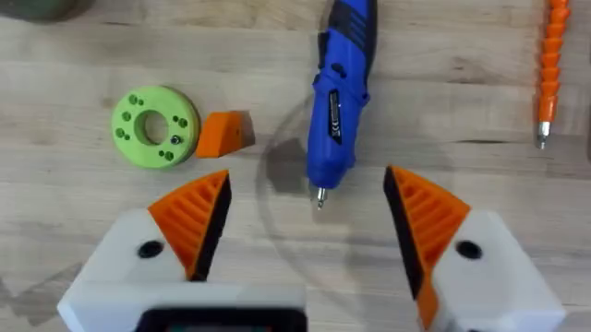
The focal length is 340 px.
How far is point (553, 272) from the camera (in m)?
0.365
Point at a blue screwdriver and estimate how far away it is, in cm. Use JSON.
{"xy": [347, 41], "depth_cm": 31.3}
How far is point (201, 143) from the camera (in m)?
0.290
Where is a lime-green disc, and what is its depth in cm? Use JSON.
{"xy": [146, 100], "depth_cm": 35.0}
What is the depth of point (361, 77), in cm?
31.8
